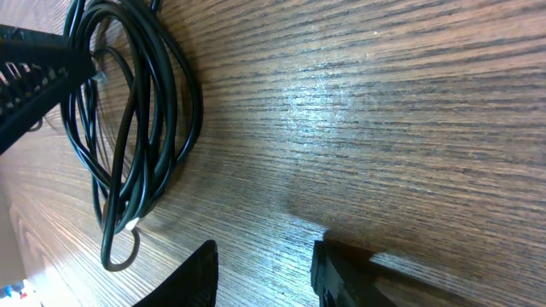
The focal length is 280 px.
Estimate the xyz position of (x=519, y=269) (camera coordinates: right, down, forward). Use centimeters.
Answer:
(5.7, 2.7, 6.3)

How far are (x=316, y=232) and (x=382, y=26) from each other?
0.067 m

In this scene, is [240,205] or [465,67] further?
[240,205]

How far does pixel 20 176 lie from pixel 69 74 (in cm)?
45.4

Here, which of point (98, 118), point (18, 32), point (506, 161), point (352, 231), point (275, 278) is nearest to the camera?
point (506, 161)

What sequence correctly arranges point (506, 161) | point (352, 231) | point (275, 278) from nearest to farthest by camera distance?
1. point (506, 161)
2. point (352, 231)
3. point (275, 278)

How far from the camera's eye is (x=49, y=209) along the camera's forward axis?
14.79 inches

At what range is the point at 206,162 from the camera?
0.425 ft

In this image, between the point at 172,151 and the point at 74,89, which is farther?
the point at 74,89

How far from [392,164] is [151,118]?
0.394 feet

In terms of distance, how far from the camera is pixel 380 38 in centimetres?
7.2

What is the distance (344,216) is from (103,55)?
0.580 ft

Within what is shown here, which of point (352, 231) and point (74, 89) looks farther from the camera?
point (74, 89)

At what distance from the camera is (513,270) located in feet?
0.210

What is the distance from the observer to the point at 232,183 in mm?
121

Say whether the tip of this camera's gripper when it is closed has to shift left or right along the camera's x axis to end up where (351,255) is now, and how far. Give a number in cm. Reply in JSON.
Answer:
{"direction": "right", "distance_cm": 2.7}

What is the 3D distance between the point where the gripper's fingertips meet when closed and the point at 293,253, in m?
0.015

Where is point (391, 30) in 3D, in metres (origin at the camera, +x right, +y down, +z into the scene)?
(0.031, -0.031, 0.070)

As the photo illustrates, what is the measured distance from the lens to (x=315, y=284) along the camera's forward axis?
10.0 centimetres

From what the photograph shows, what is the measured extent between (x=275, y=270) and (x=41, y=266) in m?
0.629

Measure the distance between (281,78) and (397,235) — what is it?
61 millimetres

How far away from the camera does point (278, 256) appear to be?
0.367 ft

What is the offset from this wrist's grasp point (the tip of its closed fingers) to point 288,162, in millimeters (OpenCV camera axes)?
(7, -31, 4)

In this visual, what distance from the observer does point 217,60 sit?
0.367 feet

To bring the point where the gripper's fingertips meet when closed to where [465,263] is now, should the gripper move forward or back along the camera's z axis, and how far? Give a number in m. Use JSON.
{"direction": "back", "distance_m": 0.025}

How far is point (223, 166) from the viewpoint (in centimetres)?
12.2

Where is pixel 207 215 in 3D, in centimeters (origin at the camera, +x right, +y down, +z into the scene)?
(-3.1, 3.1, 13.8)
